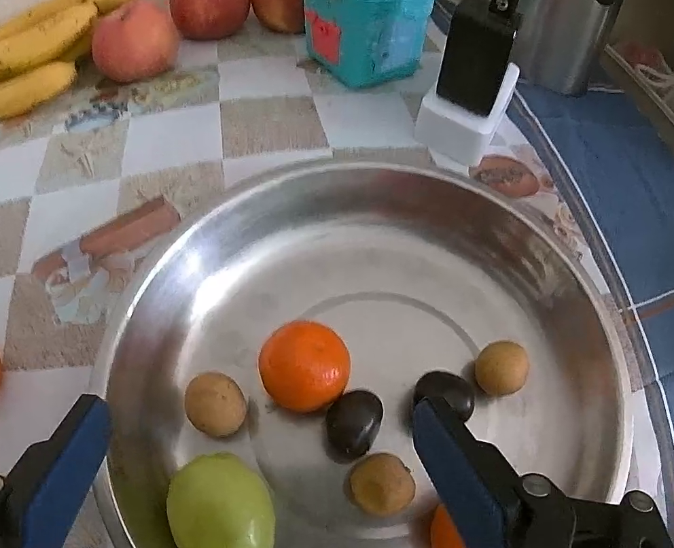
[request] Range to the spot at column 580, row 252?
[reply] approximately 22.9 centimetres
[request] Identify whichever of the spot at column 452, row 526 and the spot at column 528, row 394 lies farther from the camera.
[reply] the spot at column 528, row 394
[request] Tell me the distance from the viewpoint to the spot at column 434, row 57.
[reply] approximately 32.5 centimetres
